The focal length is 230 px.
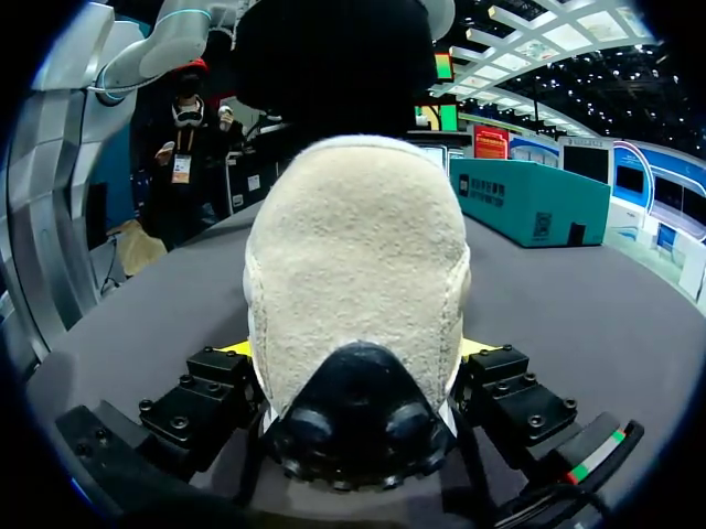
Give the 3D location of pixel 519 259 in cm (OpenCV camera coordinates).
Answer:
(22.9, 0.9, 27.6)

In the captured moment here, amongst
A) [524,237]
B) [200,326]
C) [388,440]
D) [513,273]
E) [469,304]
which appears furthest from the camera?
[524,237]

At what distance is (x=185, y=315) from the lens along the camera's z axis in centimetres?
17.0

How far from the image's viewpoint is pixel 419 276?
63mm

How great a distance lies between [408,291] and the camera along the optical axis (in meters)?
0.06

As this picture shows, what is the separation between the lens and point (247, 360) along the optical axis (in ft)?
0.25

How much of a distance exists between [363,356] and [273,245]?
40 mm

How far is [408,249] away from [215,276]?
0.26 metres

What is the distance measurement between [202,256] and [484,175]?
549 millimetres

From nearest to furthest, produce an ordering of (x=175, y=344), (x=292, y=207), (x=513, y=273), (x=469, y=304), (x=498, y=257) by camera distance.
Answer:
1. (x=292, y=207)
2. (x=175, y=344)
3. (x=469, y=304)
4. (x=513, y=273)
5. (x=498, y=257)

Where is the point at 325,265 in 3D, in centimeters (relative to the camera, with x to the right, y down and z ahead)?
(-0.9, 0.3, 6.3)

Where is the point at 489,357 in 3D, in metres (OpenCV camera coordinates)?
(0.049, 0.039, 0.071)

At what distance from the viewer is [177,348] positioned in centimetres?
12.9

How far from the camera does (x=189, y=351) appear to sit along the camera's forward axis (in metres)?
0.13

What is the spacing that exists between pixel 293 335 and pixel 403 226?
43mm

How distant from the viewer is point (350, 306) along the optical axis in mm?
61

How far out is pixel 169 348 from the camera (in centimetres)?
12.7

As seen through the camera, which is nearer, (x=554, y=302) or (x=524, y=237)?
(x=554, y=302)

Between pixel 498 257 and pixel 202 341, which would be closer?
pixel 202 341

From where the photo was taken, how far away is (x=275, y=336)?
61 millimetres

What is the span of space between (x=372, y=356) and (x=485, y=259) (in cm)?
28.1

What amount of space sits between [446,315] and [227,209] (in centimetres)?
220.3

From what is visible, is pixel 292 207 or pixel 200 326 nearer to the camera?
pixel 292 207
